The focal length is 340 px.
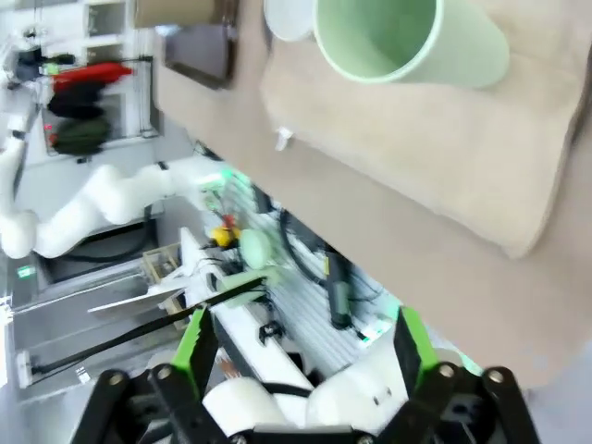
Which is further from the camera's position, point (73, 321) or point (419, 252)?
point (73, 321)

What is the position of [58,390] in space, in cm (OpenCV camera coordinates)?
(-262.6, 176.2, 272.2)

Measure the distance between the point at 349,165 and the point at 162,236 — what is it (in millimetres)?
5144

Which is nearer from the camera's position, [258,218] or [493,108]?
[493,108]

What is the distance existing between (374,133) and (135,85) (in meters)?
4.315

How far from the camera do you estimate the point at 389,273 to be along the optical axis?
41.1 centimetres

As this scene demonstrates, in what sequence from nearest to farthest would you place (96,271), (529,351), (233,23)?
(529,351) < (233,23) < (96,271)

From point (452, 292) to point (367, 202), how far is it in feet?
0.499

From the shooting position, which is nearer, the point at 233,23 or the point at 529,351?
the point at 529,351

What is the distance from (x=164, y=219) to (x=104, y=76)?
228.3 cm

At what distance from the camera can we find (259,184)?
0.603m

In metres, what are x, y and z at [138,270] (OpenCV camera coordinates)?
(-1.865, 0.465, 3.625)

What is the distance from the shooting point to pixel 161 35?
31.95 inches

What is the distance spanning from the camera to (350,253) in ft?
1.516

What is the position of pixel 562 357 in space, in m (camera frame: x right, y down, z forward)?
(0.265, 0.126, 0.240)

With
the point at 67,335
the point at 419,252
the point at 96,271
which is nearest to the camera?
the point at 419,252

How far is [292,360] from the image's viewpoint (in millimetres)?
956

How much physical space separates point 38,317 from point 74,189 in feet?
5.742

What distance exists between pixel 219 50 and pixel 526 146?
1.867ft

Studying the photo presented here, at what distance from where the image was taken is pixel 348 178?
427 mm

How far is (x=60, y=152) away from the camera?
3.282 m

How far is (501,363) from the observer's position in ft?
0.991

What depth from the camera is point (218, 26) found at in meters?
0.562
